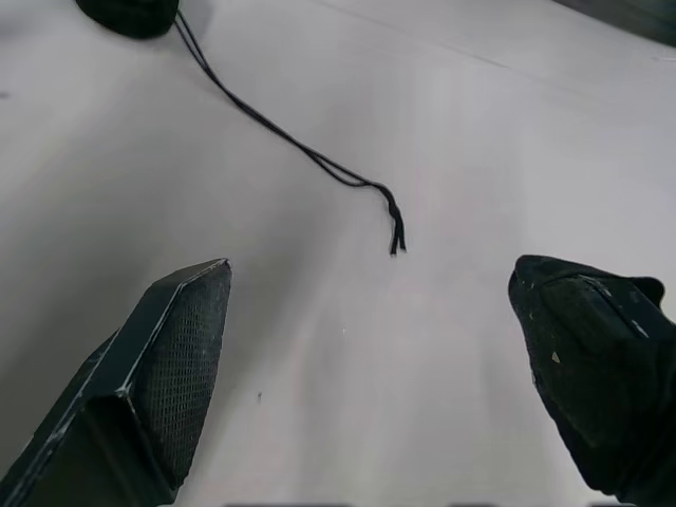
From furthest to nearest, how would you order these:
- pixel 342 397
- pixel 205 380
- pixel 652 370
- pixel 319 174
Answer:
pixel 319 174 → pixel 342 397 → pixel 205 380 → pixel 652 370

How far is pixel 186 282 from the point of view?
7.5cm

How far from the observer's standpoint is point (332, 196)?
23.9 centimetres

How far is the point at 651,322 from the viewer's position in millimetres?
62

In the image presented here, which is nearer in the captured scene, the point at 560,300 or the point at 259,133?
the point at 560,300

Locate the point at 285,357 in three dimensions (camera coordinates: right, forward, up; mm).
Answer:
(-20, 181, -46)

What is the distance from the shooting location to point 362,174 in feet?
0.835

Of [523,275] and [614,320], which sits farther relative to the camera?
[523,275]

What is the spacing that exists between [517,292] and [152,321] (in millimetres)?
76

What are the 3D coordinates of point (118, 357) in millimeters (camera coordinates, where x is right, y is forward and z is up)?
(-31, 60, -15)

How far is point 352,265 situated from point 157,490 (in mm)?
158

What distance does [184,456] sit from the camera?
0.070 m

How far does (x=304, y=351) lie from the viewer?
7.26 inches

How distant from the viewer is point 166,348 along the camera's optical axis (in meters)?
0.066

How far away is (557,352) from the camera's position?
7.7 cm

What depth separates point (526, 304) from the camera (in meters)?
0.089

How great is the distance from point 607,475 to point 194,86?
281 mm

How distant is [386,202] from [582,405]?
7.22 inches

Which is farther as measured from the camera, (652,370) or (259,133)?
(259,133)

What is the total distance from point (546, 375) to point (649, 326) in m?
0.024

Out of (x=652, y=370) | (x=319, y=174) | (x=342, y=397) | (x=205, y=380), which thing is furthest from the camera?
(x=319, y=174)

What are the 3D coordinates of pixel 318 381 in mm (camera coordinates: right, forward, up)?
(-6, 178, -55)
